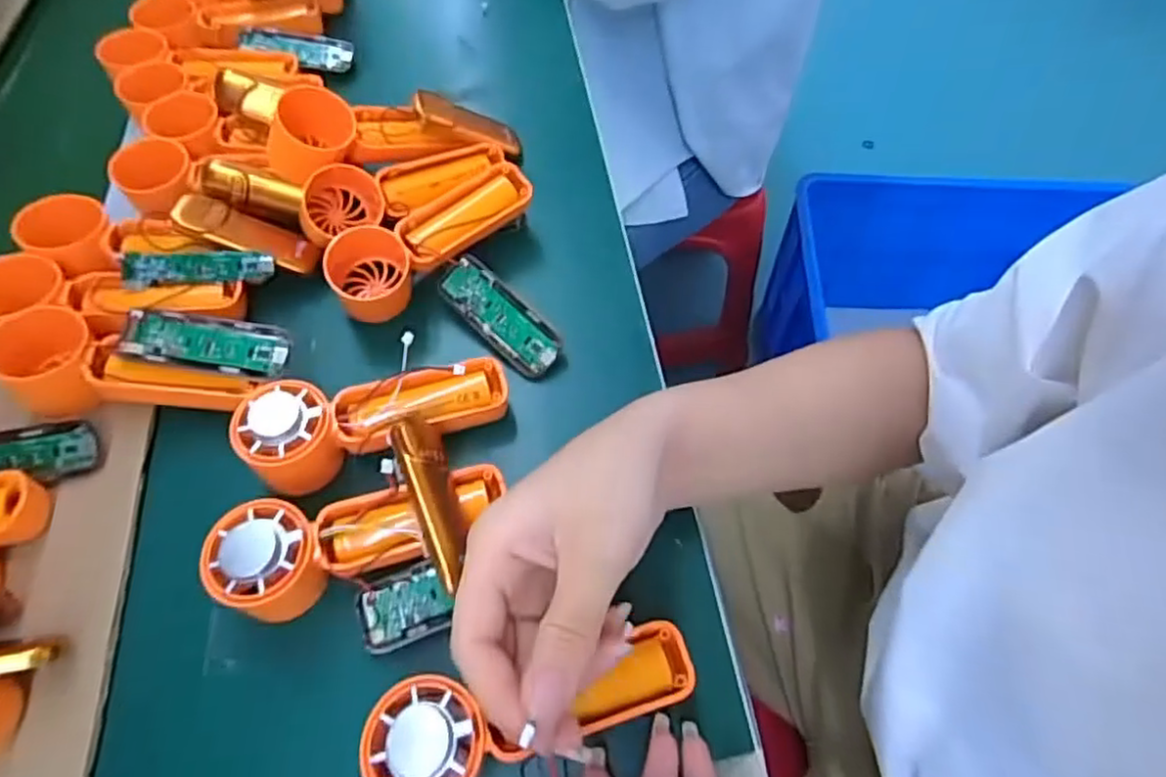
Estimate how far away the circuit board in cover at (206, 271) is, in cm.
38.5
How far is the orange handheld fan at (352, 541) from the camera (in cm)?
30.3
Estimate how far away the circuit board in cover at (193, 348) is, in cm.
34.9
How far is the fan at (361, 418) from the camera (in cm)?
34.0
